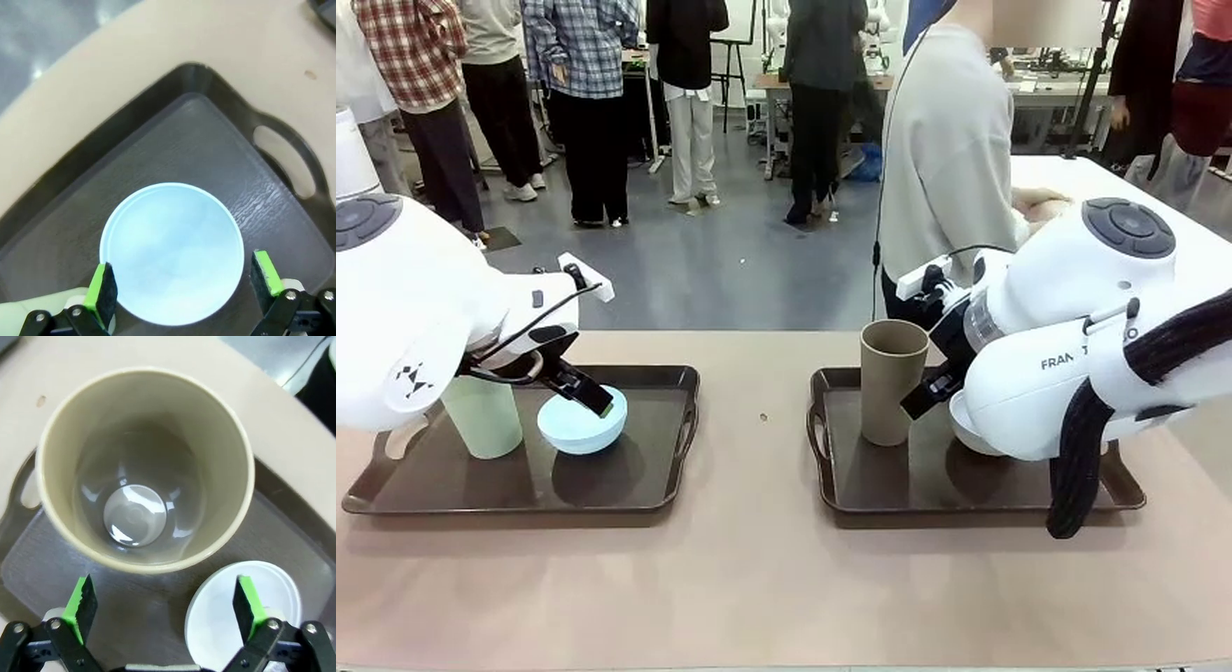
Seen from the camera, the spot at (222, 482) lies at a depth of thirteen centimetres.
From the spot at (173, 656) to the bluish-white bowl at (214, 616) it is seven centimetres.
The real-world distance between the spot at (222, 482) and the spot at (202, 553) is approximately five centimetres.
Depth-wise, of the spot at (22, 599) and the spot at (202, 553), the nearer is the spot at (202, 553).
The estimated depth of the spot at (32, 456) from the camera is twenty-one centimetres.
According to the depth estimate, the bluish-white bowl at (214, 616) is twenty centimetres from the camera.
